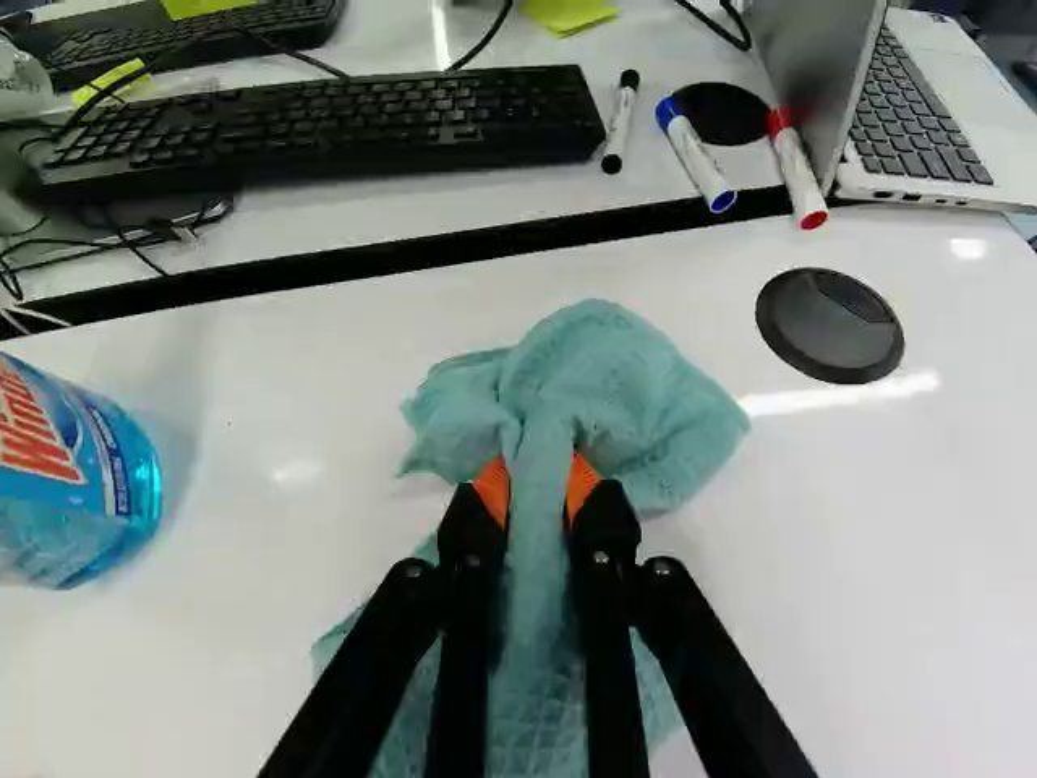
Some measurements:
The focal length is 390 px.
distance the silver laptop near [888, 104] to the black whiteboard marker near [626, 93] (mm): 221
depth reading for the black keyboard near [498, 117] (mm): 293
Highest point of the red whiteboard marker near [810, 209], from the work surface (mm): 19
